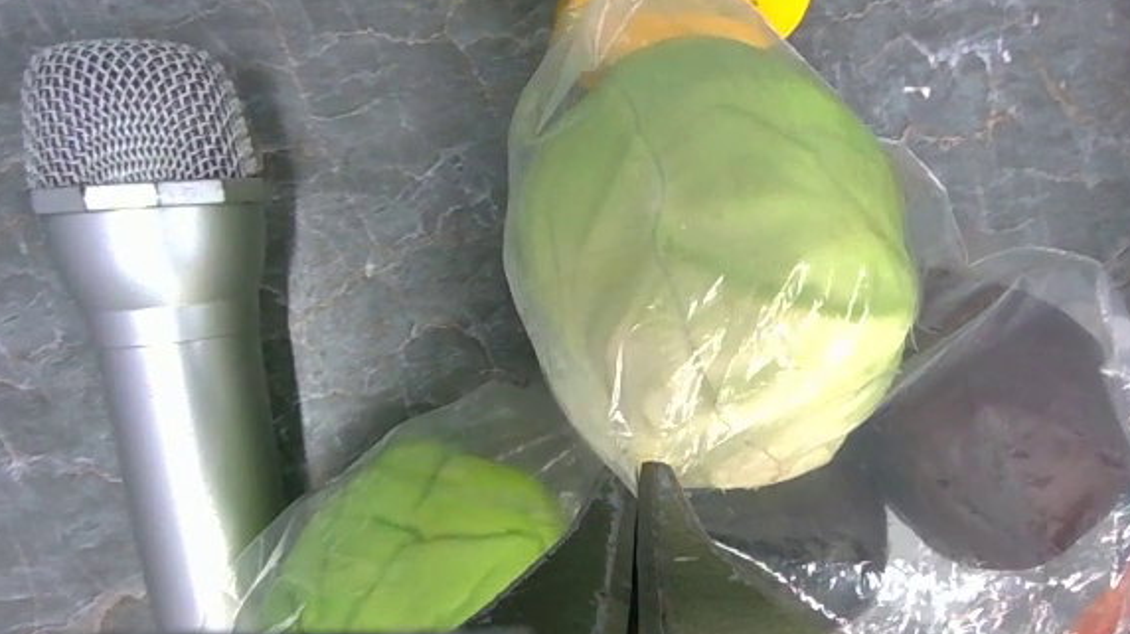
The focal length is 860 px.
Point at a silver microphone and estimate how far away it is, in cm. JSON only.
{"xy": [145, 164], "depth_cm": 17.1}
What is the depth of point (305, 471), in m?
0.23
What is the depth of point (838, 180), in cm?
14.1
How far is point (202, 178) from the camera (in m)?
0.18
